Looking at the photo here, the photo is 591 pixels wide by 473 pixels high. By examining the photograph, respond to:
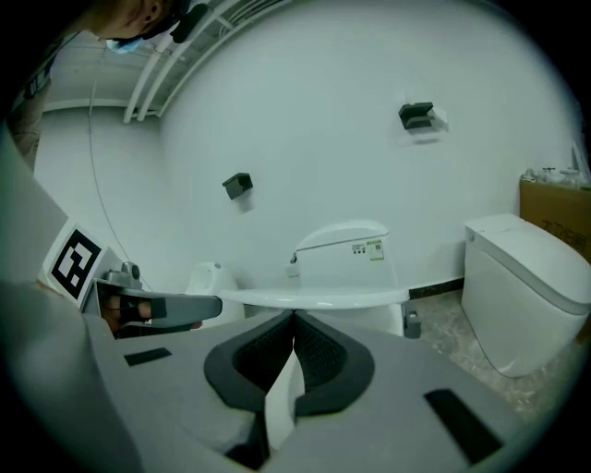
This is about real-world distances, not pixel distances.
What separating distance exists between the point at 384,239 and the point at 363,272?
0.139m

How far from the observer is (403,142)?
524mm

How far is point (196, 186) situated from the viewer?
1.123 m

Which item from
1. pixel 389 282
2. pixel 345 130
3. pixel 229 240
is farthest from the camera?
pixel 229 240

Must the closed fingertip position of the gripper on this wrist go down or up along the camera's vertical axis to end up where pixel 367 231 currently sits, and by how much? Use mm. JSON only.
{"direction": "up", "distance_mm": 74}

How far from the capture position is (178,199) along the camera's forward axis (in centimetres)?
129.5

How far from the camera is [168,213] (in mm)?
1260

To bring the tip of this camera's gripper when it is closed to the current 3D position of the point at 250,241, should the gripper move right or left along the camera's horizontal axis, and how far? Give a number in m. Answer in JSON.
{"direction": "left", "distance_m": 0.345}

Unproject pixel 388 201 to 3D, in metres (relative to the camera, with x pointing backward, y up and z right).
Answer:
(-0.649, 0.190, 0.495)

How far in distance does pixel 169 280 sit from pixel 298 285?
4.472 ft

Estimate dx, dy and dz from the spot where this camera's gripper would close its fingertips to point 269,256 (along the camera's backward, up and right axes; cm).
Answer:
(-93.5, -9.1, -19.2)

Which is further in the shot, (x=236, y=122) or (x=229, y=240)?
(x=229, y=240)

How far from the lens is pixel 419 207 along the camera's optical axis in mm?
589

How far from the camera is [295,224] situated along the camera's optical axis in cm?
88.7

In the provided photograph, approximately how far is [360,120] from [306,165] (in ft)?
1.286

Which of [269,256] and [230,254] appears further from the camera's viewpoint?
[230,254]

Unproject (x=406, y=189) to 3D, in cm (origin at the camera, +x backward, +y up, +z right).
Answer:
(-59.3, 24.9, 58.3)

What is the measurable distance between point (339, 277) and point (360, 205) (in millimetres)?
426

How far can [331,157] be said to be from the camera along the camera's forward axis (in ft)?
2.245

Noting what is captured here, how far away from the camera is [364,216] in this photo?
0.721 meters

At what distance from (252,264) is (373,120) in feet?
4.214

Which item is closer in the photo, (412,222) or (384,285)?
(384,285)

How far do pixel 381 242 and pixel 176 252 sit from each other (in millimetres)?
1833

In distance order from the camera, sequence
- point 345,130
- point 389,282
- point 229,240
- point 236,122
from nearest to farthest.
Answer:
point 389,282 < point 345,130 < point 236,122 < point 229,240

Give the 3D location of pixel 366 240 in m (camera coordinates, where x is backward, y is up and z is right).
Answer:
(-0.450, -0.011, 0.244)

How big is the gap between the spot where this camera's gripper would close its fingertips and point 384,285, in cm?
46.9

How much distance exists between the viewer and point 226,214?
3.532 feet
